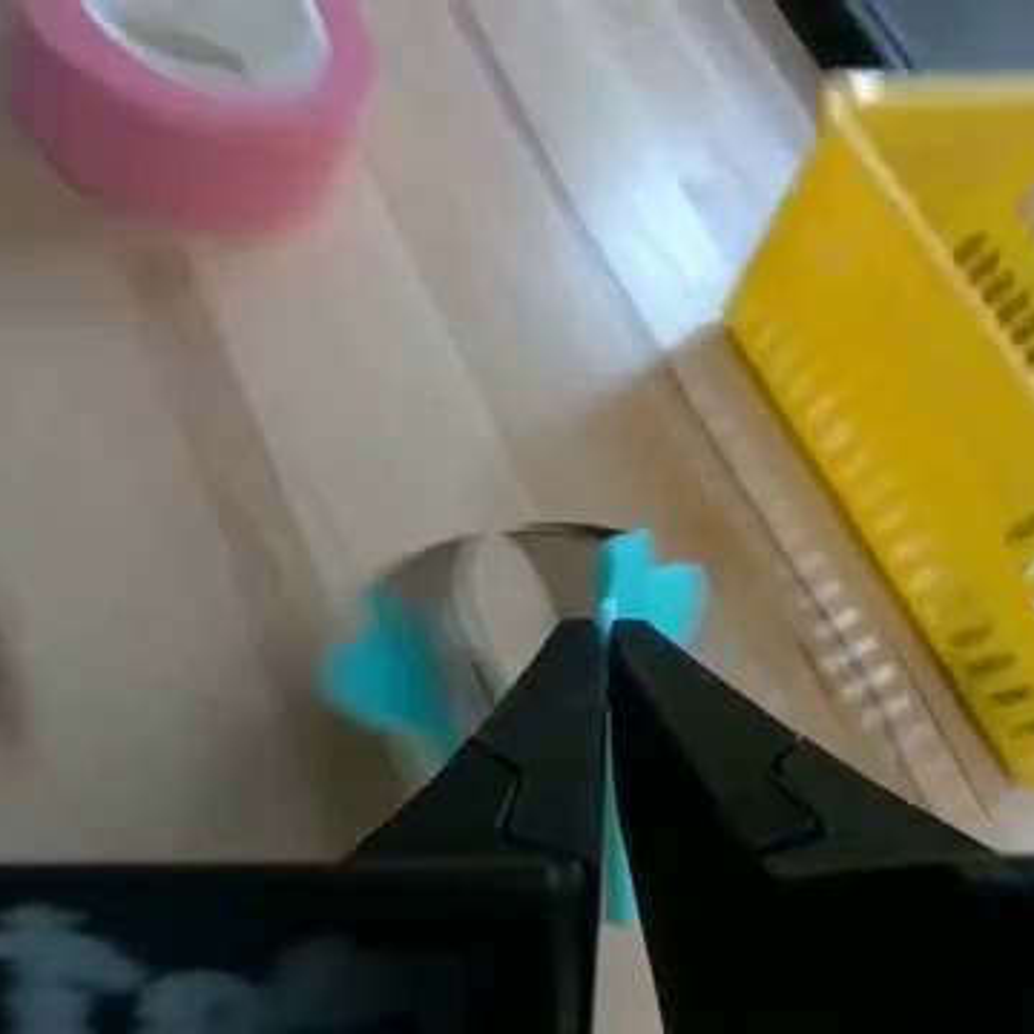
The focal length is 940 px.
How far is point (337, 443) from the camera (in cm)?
16.1
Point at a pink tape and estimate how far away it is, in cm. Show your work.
Pixel: (191, 96)
Opposite edges: (15, 117), (363, 117)
Size in pixels = 363 − 15 = 348 px
Physical size ≈ 5.8 cm
Distance = focal length × physical size / size in pixels = 940 × 5.8 / 348 = 15.7 cm
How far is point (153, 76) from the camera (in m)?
0.148
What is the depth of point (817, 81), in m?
0.301
